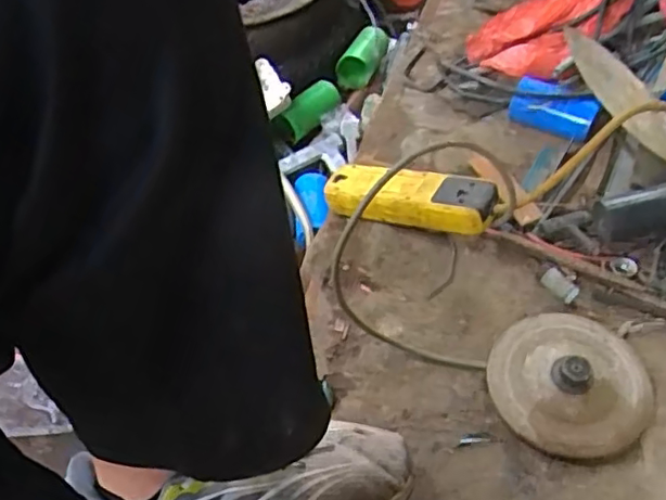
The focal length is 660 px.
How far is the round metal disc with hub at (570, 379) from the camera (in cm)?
60.3
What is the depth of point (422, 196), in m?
0.696
